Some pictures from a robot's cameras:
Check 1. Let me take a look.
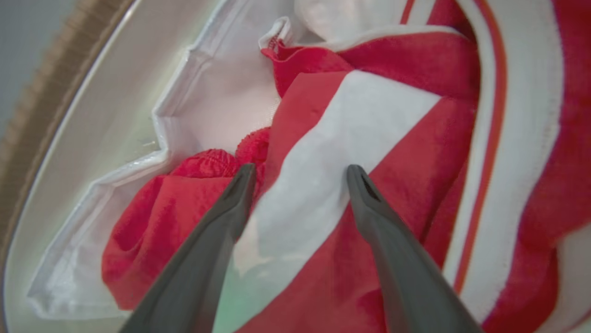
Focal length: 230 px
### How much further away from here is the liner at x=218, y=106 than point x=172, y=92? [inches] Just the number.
1.0

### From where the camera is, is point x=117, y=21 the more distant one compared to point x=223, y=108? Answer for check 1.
No

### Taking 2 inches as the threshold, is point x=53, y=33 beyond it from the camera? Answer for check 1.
Yes

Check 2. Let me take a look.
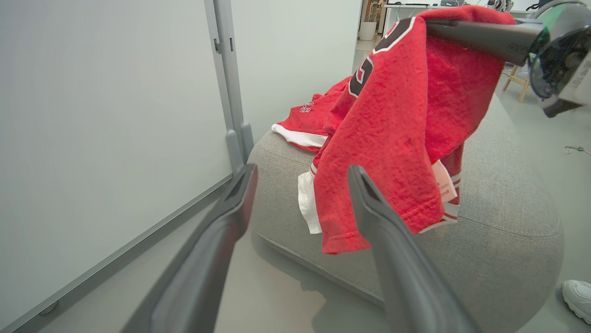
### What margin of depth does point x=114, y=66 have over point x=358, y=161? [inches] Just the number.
9.0

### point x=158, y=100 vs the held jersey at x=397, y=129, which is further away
point x=158, y=100

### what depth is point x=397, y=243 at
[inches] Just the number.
2.7

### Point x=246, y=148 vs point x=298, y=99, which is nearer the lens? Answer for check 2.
point x=246, y=148

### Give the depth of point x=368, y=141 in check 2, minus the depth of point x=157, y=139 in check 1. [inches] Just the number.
2.8

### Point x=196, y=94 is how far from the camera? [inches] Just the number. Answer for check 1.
5.2

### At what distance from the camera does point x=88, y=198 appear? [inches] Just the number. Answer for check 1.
4.0

